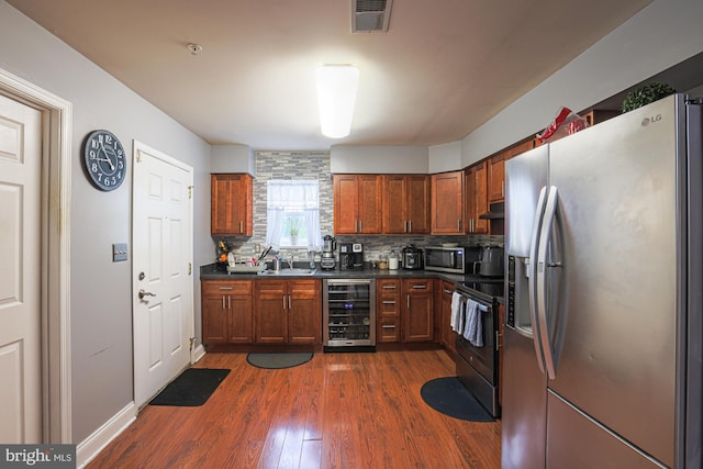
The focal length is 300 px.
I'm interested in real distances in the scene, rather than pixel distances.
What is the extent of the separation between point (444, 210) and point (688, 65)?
2.53m

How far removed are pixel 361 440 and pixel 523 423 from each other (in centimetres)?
105

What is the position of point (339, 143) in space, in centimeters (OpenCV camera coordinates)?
(-15, -116, 380)

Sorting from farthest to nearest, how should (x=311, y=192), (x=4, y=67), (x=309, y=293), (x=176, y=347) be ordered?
(x=311, y=192)
(x=309, y=293)
(x=176, y=347)
(x=4, y=67)

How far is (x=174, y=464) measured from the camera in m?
1.82

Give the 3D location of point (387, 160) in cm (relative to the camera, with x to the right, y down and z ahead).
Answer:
(47, -96, 391)

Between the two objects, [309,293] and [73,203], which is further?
[309,293]

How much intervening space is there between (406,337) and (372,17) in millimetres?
3134

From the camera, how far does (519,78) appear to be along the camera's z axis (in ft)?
7.05

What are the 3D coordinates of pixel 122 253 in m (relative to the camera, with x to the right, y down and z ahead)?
(-1.67, 0.14, 2.17)

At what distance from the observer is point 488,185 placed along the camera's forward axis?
3.15 m

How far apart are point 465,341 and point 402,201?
1879 millimetres

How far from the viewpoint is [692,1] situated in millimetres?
1263

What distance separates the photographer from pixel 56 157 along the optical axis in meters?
1.69

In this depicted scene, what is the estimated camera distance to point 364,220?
3891 mm

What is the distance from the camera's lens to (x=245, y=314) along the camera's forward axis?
3.49m

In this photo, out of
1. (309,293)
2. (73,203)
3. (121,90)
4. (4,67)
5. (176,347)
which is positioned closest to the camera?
(4,67)

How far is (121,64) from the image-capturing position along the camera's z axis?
1.96m

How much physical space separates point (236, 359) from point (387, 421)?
6.27 feet

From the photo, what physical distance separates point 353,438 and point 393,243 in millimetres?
2591

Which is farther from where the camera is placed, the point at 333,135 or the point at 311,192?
the point at 311,192

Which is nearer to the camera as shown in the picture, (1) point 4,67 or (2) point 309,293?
(1) point 4,67

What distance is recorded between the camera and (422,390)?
265 cm
